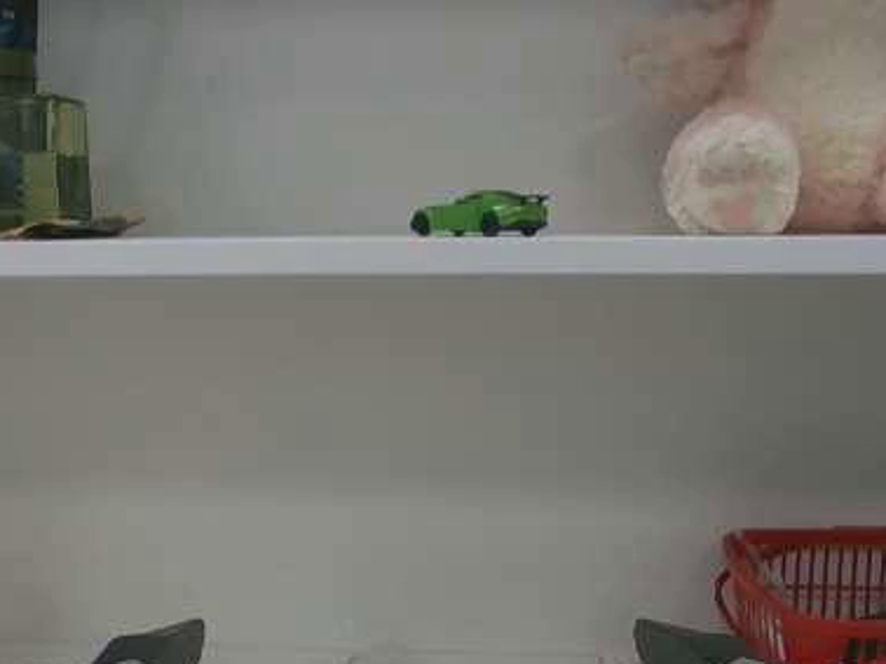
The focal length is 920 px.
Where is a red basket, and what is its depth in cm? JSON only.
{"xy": [805, 578], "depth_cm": 72.0}
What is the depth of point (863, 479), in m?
0.716
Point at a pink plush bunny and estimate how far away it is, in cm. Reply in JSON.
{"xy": [826, 55], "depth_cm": 53.2}
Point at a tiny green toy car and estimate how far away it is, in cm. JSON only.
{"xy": [488, 212], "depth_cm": 49.3}
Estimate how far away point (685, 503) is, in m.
0.730
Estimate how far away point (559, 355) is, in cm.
71.1
